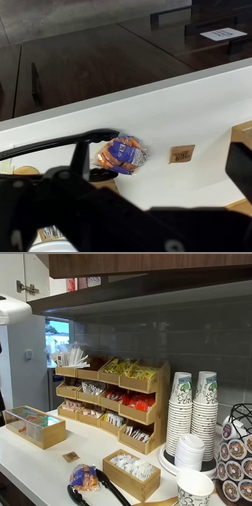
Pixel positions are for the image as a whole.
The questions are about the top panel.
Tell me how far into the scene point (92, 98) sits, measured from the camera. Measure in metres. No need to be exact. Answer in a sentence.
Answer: Relative to the camera, point (92, 98) sits at a depth of 0.48 metres.
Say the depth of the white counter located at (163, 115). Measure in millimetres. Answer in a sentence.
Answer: The camera sees the white counter located at (163, 115) at a depth of 527 millimetres.
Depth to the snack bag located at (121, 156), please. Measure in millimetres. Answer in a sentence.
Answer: Measured from the camera, the snack bag located at (121, 156) is 510 millimetres away.
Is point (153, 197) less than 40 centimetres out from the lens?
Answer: No.
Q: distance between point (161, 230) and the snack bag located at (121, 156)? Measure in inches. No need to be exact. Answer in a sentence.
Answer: The estimated distance from the snack bag located at (121, 156) to point (161, 230) is 17 inches.
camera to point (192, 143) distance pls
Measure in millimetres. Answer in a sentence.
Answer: The z-distance from the camera to point (192, 143) is 600 millimetres.
